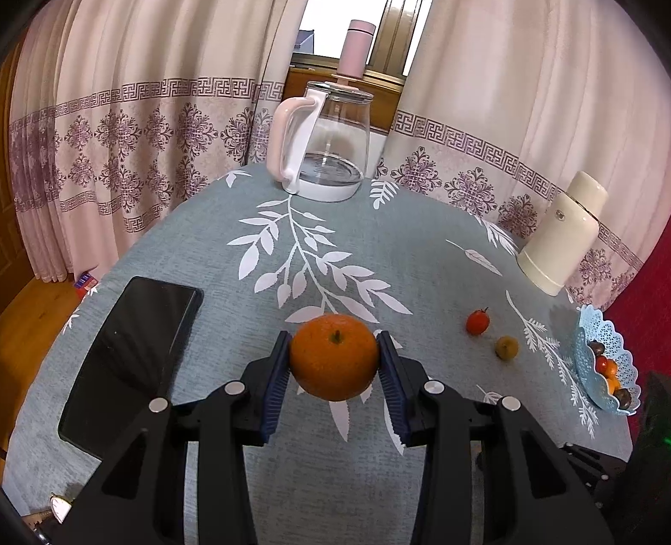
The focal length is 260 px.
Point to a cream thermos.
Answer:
(562,232)

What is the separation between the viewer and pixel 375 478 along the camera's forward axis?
0.437ft

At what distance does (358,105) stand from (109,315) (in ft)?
1.361

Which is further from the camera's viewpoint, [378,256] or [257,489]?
[378,256]

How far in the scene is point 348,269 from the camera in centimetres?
29.3

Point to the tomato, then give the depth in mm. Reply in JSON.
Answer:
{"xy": [478, 321], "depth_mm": 254}

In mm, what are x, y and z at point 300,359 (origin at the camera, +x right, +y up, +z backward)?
(-14, -36, -103)

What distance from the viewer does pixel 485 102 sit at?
1.427ft

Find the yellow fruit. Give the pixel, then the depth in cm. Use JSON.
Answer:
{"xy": [506, 346], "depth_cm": 23.4}

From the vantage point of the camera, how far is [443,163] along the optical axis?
0.555m

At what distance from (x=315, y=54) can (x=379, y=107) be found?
281mm

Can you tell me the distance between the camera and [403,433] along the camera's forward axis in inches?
2.65

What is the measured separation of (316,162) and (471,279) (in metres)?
0.299

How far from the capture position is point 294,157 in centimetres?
37.2

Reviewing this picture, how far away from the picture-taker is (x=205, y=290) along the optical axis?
0.713 feet

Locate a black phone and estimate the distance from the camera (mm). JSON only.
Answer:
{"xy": [130, 360], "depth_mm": 138}

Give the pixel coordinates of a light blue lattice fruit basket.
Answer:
(588, 360)

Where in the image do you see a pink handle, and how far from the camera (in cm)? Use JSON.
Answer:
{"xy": [281, 139], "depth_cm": 32.0}

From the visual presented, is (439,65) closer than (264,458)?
No

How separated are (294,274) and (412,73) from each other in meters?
0.478

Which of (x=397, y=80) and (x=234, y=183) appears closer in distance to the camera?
(x=234, y=183)

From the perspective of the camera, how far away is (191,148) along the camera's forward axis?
0.544 metres

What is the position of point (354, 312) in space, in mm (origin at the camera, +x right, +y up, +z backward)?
(18, -38, -248)
